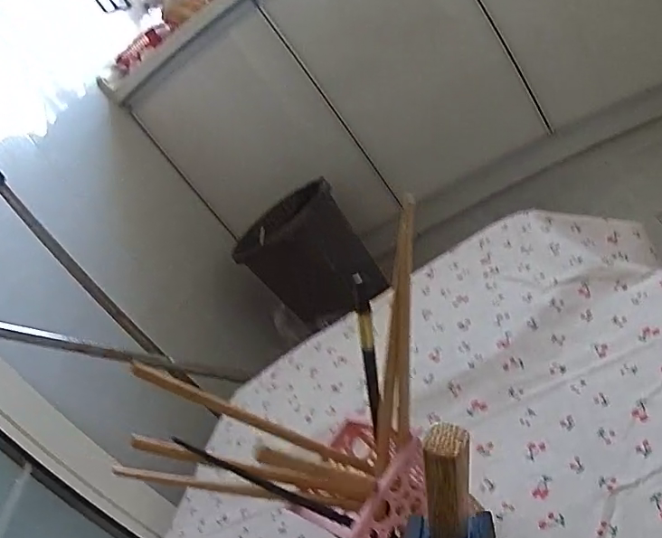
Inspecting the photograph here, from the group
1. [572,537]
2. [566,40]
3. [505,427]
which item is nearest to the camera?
[572,537]

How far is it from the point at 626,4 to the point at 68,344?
125.7 cm

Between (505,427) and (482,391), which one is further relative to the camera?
(482,391)

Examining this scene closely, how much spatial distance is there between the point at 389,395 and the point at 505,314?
233 millimetres

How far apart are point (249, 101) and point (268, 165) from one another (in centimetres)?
16.7

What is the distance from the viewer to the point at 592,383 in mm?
371

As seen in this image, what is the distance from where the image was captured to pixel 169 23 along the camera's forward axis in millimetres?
1290

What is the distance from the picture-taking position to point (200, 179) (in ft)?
4.474

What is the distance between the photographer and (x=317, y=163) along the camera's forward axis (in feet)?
4.334

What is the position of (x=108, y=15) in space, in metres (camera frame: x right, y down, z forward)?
(-0.671, -0.759, 1.420)

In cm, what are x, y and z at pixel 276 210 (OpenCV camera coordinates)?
(-13.1, -14.1, 132.1)

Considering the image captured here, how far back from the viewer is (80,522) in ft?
1.856

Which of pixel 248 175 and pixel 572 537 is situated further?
pixel 248 175

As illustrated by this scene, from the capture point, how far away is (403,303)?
27.9cm

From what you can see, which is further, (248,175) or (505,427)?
(248,175)

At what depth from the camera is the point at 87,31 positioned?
1298 mm

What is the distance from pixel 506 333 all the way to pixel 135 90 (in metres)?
1.140

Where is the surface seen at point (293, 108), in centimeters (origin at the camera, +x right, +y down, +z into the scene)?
(-9.7, -37.2, 126.1)

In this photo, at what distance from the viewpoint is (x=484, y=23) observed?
111.7 cm

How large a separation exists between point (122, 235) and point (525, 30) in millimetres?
940

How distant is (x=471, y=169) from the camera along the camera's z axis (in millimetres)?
1295

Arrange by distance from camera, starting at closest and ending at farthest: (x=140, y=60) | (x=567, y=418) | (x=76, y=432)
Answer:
(x=567, y=418) < (x=76, y=432) < (x=140, y=60)

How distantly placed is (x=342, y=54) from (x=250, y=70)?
0.677ft
